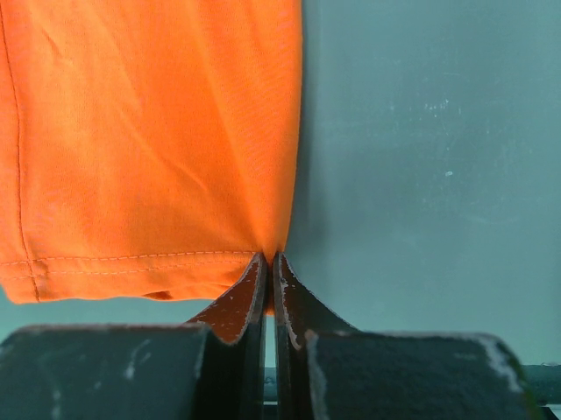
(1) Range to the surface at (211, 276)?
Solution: about 13.9 cm
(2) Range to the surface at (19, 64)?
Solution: about 12.5 cm
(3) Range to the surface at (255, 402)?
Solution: about 6.2 cm
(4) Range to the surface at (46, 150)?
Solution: about 13.0 cm
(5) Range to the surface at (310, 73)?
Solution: about 12.7 cm
